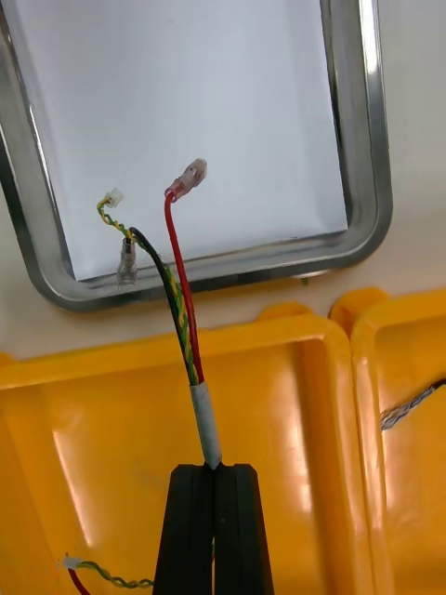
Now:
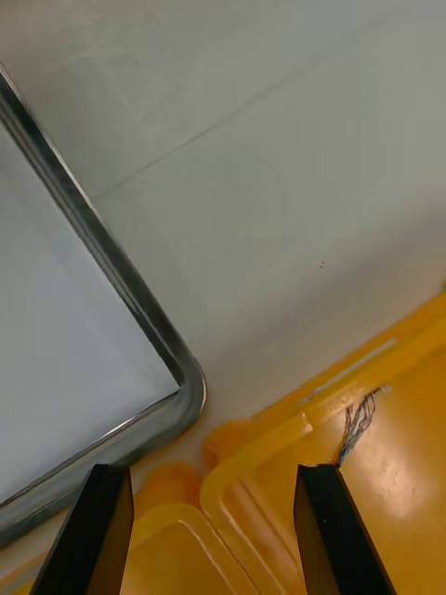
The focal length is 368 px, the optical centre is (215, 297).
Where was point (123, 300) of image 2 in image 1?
[334, 113]
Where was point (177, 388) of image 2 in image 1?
[345, 228]
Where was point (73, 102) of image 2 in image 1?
out of view
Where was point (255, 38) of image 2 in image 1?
out of view
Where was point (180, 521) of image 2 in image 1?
[326, 340]
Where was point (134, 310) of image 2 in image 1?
[341, 129]
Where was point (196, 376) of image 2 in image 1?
[385, 217]
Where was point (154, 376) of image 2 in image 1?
[325, 209]
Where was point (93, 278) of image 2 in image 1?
[316, 75]
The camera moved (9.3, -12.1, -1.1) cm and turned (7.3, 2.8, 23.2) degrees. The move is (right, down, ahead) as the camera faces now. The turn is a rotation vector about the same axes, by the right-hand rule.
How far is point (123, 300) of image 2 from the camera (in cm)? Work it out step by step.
In image 1: (334, 113)
Lens distortion: small
With the camera's turn undone = (334, 113) rotated by (-7.3, -2.8, -23.2) degrees = (241, 143)
Parallax in y = 143 - 300 = -157 px
Pixels from centre = 143 - 297 = -154 px
Depth = (focal length × move down - pixels from centre × move ahead) / parallax = (368 × (-12.1) - (-154) × (-1.1)) / (-157) = (-4452.8 - 169.4) / (-157) = -4622.2 / (-157) = 29.4 cm
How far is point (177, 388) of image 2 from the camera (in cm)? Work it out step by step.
In image 1: (345, 228)
Lens distortion: small
With the camera's turn undone = (345, 228) rotated by (-7.3, -2.8, -23.2) degrees = (296, 235)
Parallax in y = 235 - 388 = -153 px
Pixels from centre = 235 - 297 = -62 px
Depth = (focal length × move down - pixels from centre × move ahead) / parallax = (368 × (-12.1) - (-62) × (-1.1)) / (-153) = (-4452.8 - 68.2) / (-153) = -4521 / (-153) = 29.5 cm
